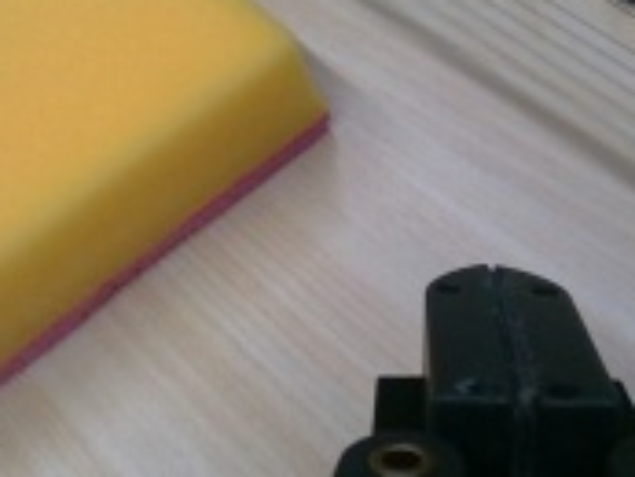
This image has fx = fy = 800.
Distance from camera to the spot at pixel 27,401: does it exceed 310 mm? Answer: no
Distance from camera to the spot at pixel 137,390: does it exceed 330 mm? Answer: no
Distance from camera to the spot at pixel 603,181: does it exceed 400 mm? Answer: no
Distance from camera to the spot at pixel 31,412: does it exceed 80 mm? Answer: yes
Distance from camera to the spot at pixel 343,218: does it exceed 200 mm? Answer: no
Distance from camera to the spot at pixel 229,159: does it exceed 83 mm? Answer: yes
